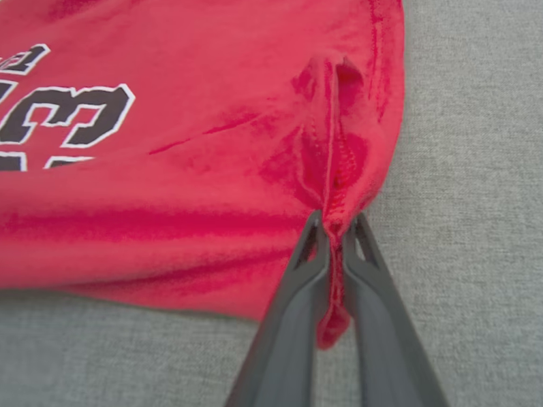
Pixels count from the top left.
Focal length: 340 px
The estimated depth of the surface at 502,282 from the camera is 10.8 cm.
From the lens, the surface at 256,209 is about 13.1 cm away.
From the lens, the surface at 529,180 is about 12.3 cm away.
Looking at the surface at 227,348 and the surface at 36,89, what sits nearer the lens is the surface at 227,348.
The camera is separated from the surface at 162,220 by 13.9 cm.
